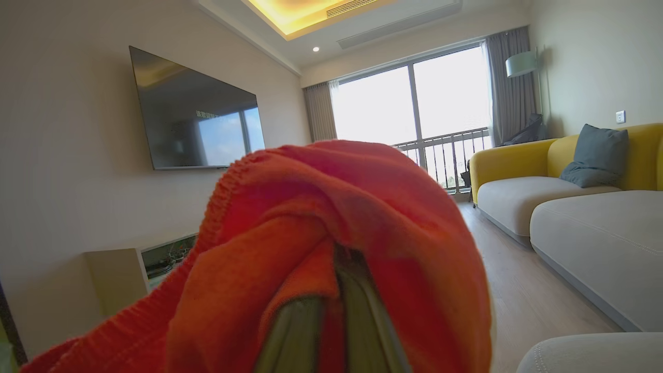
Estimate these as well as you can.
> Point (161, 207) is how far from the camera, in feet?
5.3 feet, roughly.
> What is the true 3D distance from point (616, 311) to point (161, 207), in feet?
That's roughly 7.0 feet.
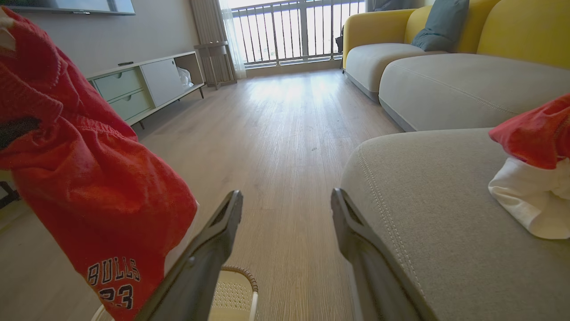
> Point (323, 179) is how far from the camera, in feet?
3.1 feet, roughly.
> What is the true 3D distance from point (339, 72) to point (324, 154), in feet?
That's roughly 7.0 feet.
